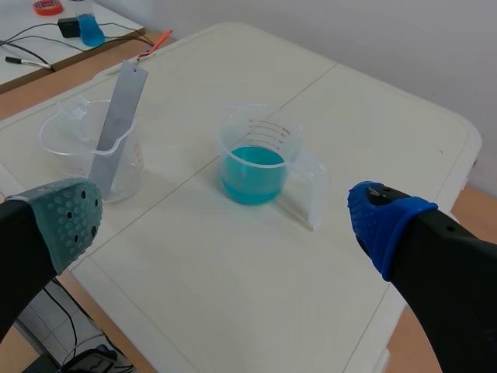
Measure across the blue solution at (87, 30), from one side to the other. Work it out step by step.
Real size ≈ 6.2 cm
Edge pixels: (80, 35), (98, 25)
Size in pixels = √((98 - 80)² + (35 - 25)²) = 21 px
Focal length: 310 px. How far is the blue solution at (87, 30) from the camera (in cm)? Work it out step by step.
Depth = focal length × real size / size in pixels = 310 × 6.2 / 21 = 91.5 cm
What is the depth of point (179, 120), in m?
0.447
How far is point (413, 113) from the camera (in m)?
0.488
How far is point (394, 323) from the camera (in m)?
0.288
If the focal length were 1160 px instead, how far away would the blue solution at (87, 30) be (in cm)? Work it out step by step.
Depth = focal length × real size / size in pixels = 1160 × 6.2 / 21 = 342.5 cm
